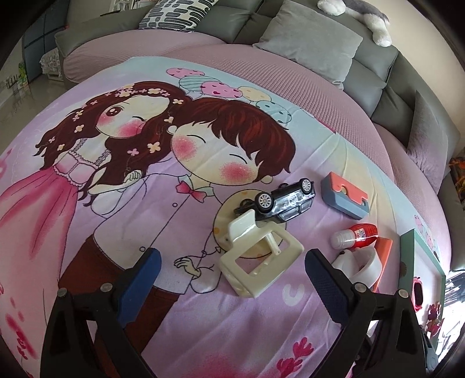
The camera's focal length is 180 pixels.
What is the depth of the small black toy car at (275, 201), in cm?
14.2
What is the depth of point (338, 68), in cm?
47.2
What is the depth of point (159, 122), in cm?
16.7
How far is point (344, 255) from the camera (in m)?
0.145
